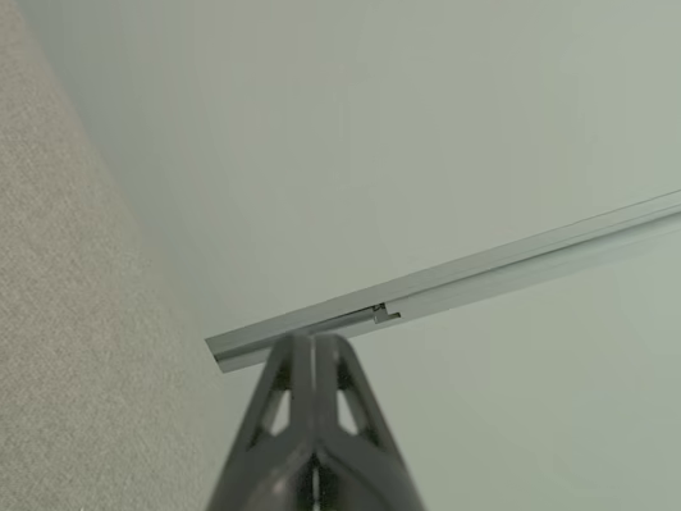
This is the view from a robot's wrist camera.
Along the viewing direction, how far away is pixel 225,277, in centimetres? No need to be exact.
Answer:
80 cm
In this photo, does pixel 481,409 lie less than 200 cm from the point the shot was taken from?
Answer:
yes
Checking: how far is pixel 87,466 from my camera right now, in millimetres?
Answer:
268 mm
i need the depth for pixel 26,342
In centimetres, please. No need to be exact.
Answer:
26 cm
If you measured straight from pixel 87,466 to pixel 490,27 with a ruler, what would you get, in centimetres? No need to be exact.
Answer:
61 cm
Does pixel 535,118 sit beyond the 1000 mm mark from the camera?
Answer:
no
